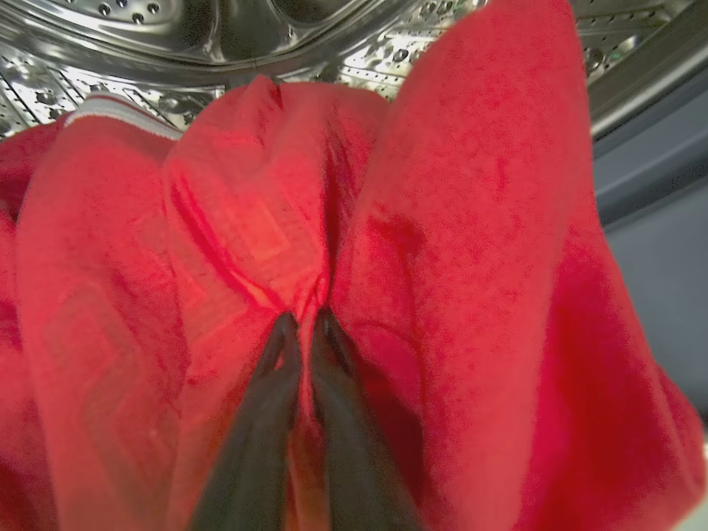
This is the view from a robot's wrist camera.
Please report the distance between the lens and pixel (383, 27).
Around 30.1 centimeters
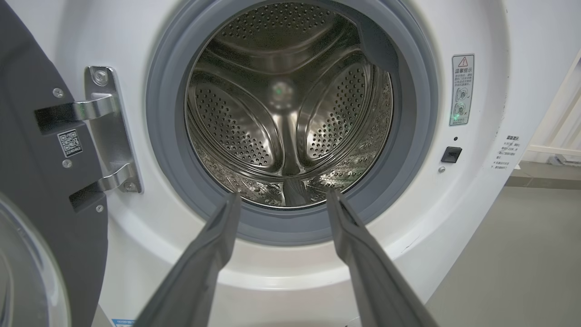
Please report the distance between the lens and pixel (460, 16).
Around 20.8 centimeters
